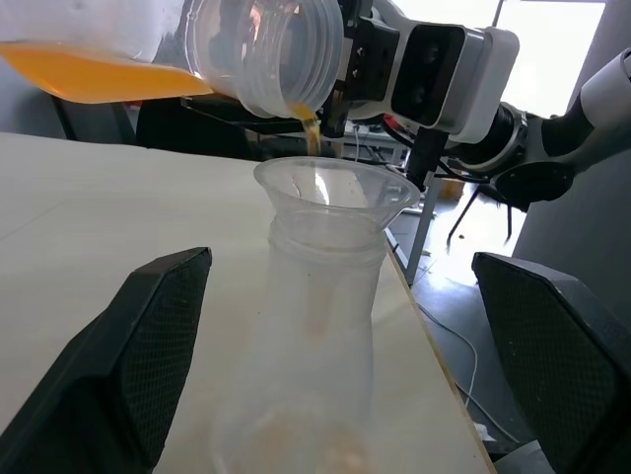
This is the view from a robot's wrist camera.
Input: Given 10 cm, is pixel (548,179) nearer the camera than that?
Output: no
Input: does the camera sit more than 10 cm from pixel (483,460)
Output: yes
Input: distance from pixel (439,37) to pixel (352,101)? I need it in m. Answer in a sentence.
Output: As the crow flies, pixel (439,37) to pixel (352,101) is 0.047 m.
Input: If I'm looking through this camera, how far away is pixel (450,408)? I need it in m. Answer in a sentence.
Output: The camera sees pixel (450,408) at a depth of 0.265 m.
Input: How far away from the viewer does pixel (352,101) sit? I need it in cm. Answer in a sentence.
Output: The distance between the lens and pixel (352,101) is 18.7 cm.
